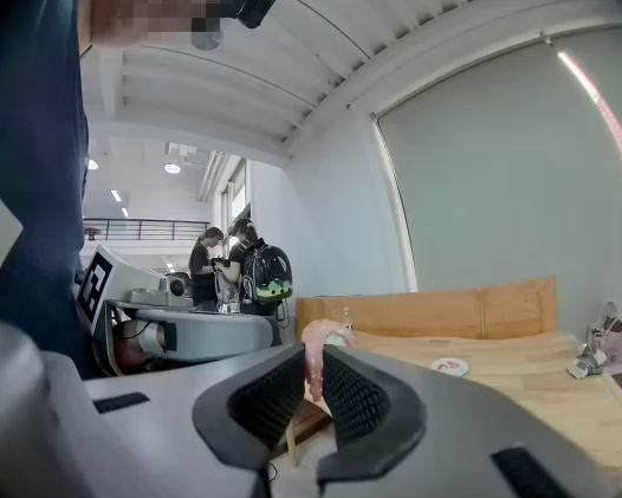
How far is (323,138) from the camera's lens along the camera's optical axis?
1786 mm

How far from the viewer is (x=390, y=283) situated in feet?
3.800

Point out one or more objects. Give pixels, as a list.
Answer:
- shrimp (312, 360)

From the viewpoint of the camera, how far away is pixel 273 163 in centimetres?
222.6

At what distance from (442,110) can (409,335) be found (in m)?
1.699

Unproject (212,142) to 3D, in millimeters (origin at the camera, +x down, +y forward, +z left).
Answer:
(-1143, 1651, 1058)

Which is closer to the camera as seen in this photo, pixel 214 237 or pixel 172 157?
pixel 214 237

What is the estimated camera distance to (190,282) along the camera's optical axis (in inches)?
64.64

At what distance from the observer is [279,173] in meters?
2.448

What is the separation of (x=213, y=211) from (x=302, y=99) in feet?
19.383

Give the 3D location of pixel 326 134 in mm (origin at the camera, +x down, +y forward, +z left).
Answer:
(-1235, 1750, -160)

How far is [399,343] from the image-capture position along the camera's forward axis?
0.873 meters

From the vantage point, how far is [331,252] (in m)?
1.633

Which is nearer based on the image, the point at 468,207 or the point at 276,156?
the point at 468,207

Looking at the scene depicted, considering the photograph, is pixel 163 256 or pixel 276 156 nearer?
pixel 276 156

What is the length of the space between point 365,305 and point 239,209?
4621 mm

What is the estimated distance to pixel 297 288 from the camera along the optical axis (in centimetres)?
200.8

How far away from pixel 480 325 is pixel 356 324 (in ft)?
2.778
